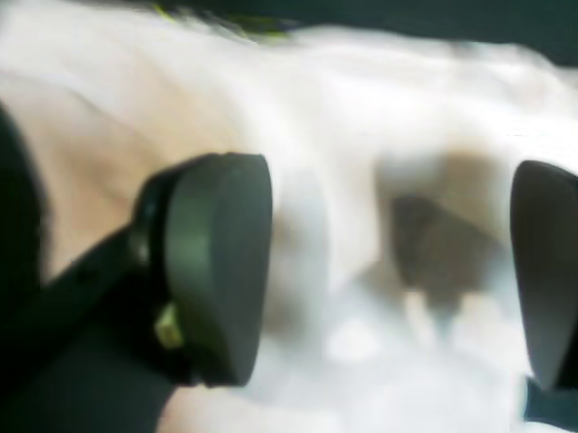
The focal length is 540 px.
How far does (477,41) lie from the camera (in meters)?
0.17

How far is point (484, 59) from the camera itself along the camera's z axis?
171 mm

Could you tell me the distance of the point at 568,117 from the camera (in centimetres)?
16.3

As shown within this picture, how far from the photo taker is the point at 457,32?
177 mm

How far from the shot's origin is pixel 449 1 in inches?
6.95
